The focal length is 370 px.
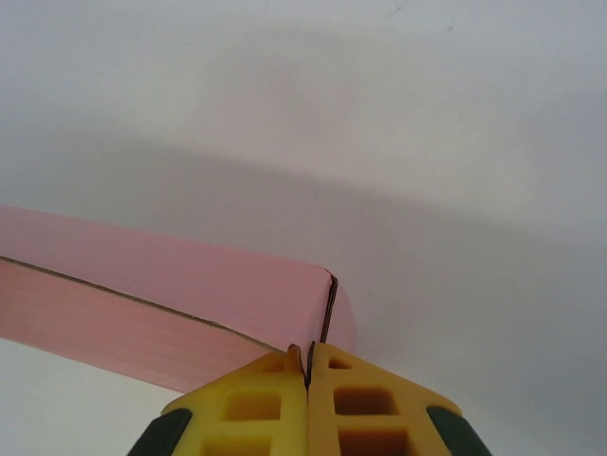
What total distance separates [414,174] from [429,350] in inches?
3.79

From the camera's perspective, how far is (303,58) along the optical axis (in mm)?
258

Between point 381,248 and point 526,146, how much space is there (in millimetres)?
101

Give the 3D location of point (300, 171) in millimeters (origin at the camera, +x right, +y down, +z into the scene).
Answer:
(-3, -34, 227)

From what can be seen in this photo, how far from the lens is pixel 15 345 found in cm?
22.0

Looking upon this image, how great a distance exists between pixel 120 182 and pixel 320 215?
0.139m

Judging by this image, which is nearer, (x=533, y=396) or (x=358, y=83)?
(x=533, y=396)

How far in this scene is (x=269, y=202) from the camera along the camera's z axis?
0.733ft

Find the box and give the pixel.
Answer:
(143,286)

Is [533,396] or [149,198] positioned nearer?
[533,396]

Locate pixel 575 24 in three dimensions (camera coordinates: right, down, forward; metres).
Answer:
(0.168, -0.126, 0.229)

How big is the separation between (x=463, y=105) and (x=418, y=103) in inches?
1.03

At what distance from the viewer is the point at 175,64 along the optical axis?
27.8 centimetres

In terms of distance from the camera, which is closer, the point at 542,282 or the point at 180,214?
the point at 542,282

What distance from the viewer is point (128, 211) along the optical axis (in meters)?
0.239

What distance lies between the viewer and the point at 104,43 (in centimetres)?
30.1

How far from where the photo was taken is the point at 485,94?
0.223 metres

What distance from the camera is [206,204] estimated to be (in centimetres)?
23.1
